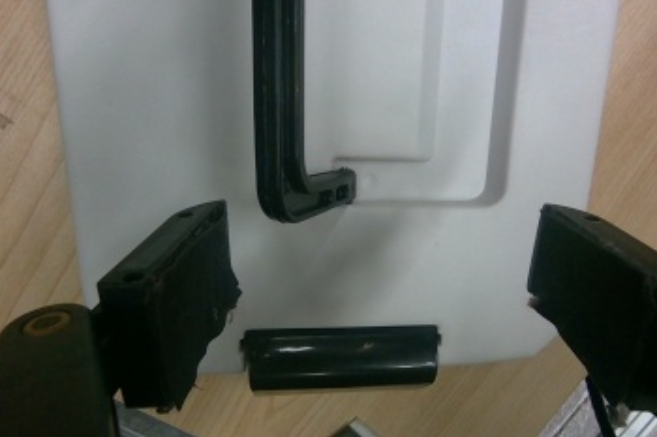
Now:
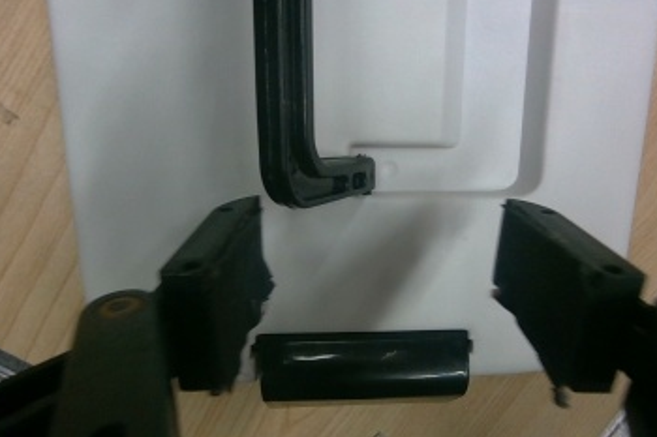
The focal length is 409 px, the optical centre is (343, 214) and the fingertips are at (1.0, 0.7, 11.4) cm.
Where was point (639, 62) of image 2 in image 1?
[592, 89]
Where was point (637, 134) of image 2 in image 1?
[589, 152]
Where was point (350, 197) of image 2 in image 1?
[334, 208]
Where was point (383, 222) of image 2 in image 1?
[363, 229]
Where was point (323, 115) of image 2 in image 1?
[311, 130]
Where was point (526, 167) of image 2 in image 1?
[492, 180]
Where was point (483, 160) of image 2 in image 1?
[454, 172]
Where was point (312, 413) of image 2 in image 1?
[294, 400]
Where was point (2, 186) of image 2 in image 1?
out of view
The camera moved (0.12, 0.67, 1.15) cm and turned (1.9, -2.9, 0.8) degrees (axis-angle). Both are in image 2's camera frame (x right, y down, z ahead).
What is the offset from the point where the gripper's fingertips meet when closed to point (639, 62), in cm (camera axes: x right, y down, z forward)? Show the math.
Match in image 1: (592, 89)
Lens distortion: small
With the camera's turn undone = (592, 89) rotated by (-1.9, 2.9, -0.8) degrees = (617, 96)
Parallax in y = 96 - 62 = 34 px
Pixels from centre = 96 - 214 = -118 px
Depth = (focal length · move down - pixels from centre · move ahead) / parallax = (409 · 0.67 - (-118) · 1.15) / 34 = (274.03 - (-135.7)) / 34 = 409.73 / 34 = 12.1 cm
Right of the camera = (x - centre x) · depth / focal length = (639 - 343) · 12.1 / 409 = 8.8 cm
Down from the camera = (y - centre y) · depth / focal length = (62 - 214) · 12.1 / 409 = -4.5 cm
From the fingertips = (right, down, depth) - fingertips = (8.8, -4.5, 12.1) - (1.0, 0.7, 11.4) = (7.8, -5.2, 0.7) cm
Between the fingers? no
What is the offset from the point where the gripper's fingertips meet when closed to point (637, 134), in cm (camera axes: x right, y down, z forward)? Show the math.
Match in image 1: (589, 152)
Lens distortion: small
With the camera's turn undone = (589, 152) rotated by (-1.9, 2.9, -0.8) degrees = (616, 160)
Parallax in y = 160 - 134 = 26 px
Pixels from centre = 160 - 214 = -54 px
Depth = (focal length · move down - pixels from centre · move ahead) / parallax = (409 · 0.67 - (-54) · 1.15) / 26 = (274.03 - (-62.1)) / 26 = 336.13 / 26 = 12.9 cm
Right of the camera = (x - centre x) · depth / focal length = (637 - 343) · 12.9 / 409 = 9.3 cm
Down from the camera = (y - centre y) · depth / focal length = (134 - 214) · 12.9 / 409 = -2.5 cm
From the fingertips = (right, down, depth) - fingertips = (9.3, -2.5, 12.9) - (1.0, 0.7, 11.4) = (8.3, -3.2, 1.5) cm
Between the fingers? no
